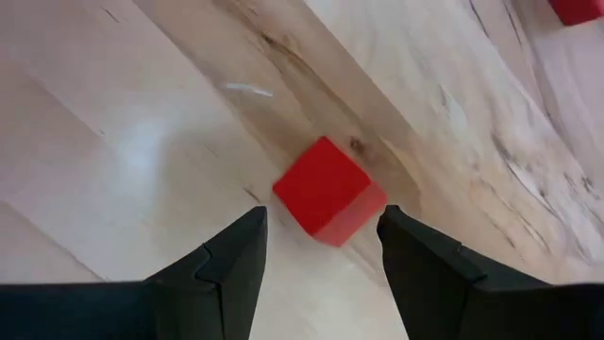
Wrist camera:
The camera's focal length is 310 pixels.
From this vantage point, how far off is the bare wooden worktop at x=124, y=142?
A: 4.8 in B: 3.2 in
A
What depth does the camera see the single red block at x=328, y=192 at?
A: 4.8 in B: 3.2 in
A
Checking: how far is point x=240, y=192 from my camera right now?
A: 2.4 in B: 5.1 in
B
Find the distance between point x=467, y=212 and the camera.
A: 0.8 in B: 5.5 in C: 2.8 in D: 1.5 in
B
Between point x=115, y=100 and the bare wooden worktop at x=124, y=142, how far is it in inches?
0.6 in
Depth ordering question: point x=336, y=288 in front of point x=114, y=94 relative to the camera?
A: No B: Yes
A
